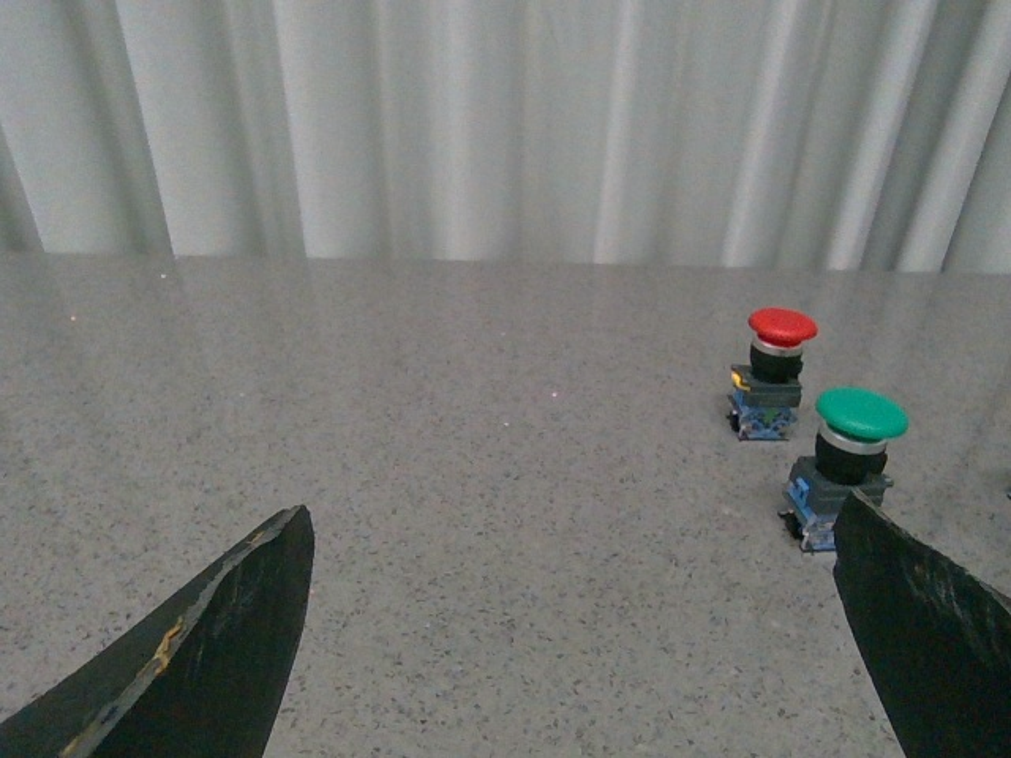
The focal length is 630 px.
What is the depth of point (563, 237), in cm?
68.4
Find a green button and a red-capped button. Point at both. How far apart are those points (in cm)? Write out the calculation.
Green button: pixel (861, 414), depth: about 27.9 cm
Red-capped button: pixel (784, 327), depth: about 35.7 cm
Difference across the image: about 4.6 cm
Depth difference = 35.7 - 27.9 = 7.8 cm
Distance = sqrt(difference across the image^2 + depth difference^2) = sqrt(4.6^2 + 7.8^2) = 9.1 cm
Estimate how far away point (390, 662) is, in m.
0.249
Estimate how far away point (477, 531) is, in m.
0.316
